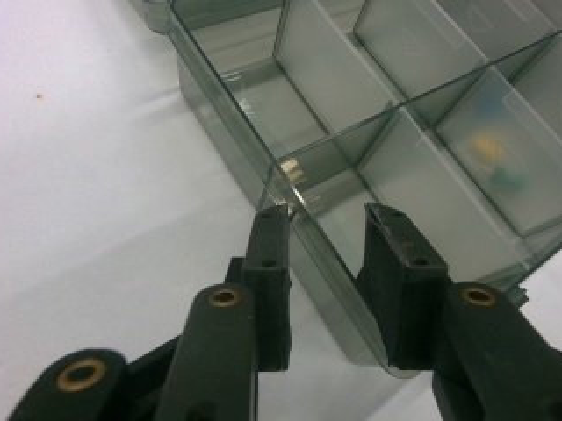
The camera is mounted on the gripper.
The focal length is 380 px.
- Ranking the spot at pixel (250, 62) and the box wall near (225, 114) by distance from the camera, which comes out farther?
- The spot at pixel (250, 62).
- Find the distance between the spot at pixel (415, 102) and the camera.
- About 12.9 centimetres.
- Given 32 centimetres, is the spot at pixel (9, 195) nearer the camera than that?
- Yes.
- whats closer to the camera the spot at pixel (476, 118) or the spot at pixel (401, 255)
- The spot at pixel (401, 255).
- Estimate how far from the lens the spot at pixel (122, 174) is.
- About 14.2 centimetres.
- Depth reading at the spot at pixel (415, 264)?
- About 7.0 centimetres.
- Tell me how far it is between the spot at pixel (401, 255) and the box wall near (225, 114).
- About 5.8 centimetres.
